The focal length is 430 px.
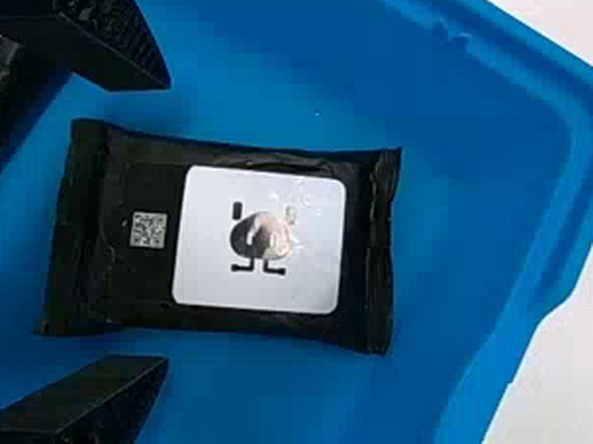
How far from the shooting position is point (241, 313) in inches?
6.85

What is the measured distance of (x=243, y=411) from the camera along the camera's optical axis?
0.609ft

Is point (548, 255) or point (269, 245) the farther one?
point (269, 245)

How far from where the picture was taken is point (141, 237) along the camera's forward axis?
176 mm

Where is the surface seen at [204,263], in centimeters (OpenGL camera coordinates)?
(-3.7, -1.7, -17.4)

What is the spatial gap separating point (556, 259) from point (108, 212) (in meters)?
0.168

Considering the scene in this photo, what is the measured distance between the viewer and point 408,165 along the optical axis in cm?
20.3

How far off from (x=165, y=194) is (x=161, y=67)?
50mm

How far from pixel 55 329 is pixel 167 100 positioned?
109 mm

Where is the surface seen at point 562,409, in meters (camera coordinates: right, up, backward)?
(0.128, -0.091, -0.192)

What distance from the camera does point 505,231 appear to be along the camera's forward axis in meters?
0.151

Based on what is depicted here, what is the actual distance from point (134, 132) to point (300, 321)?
0.108 m

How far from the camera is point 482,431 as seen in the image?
4.99 inches

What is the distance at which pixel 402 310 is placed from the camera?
190 millimetres

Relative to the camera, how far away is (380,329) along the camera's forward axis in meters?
0.177

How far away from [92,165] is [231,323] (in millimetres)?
87

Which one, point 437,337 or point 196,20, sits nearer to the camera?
point 437,337

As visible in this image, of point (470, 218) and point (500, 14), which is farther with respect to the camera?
point (470, 218)

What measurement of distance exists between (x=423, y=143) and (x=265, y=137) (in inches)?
2.96

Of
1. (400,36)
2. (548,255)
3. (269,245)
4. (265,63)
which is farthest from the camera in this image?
(265,63)

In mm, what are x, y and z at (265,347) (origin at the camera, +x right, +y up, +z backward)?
(-14, -56, -190)

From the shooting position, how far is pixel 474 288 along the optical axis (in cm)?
15.2

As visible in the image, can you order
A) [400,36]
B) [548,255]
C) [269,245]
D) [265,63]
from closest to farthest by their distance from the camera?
1. [548,255]
2. [400,36]
3. [269,245]
4. [265,63]
